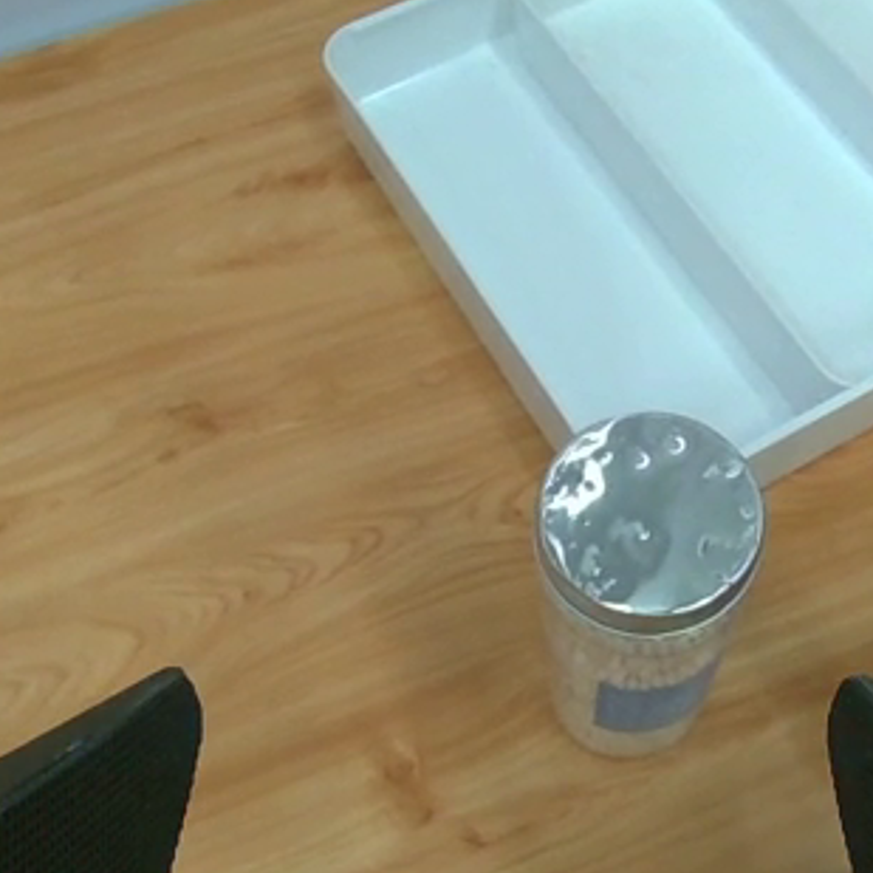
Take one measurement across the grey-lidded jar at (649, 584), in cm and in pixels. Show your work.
Actual size ≈ 5.1 cm
Edges: (543, 584), (750, 584)
Size in pixels = 750 - 543 = 207 px
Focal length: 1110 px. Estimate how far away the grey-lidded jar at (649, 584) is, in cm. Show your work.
Distance = focal length · actual size / size in pixels = 1110 · 5.1 / 207 = 27.3 cm
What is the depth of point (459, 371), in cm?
46.7
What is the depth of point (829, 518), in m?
0.433
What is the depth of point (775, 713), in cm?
40.5
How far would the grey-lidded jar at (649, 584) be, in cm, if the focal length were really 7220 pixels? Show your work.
Distance = focal length · actual size / size in pixels = 7220 · 5.1 / 207 = 177.9 cm
